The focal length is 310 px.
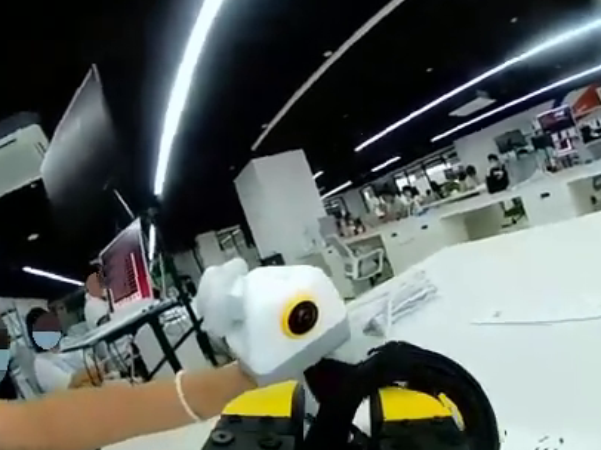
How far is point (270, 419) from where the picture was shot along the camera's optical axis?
0.079m

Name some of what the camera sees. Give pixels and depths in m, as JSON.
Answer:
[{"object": "long narrow strip", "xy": [576, 307], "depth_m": 0.270}]

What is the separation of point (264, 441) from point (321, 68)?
3.721 m

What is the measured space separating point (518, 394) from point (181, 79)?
2.953m

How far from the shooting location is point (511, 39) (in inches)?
116.80

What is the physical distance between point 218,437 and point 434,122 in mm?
5635

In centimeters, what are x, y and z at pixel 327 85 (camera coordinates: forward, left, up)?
(387.0, -32.2, 187.8)

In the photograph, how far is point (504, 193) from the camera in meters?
2.198

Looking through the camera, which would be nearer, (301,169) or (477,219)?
(477,219)

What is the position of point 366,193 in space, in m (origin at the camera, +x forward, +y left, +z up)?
(5.077, -1.081, 0.536)

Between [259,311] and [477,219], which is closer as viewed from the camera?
[259,311]

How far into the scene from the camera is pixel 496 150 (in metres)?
4.235

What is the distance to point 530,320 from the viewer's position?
310 millimetres

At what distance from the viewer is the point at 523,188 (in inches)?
73.25

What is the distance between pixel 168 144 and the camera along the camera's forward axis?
349.7 cm

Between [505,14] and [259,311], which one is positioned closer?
[259,311]

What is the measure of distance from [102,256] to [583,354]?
130.5cm

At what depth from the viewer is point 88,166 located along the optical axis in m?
0.780
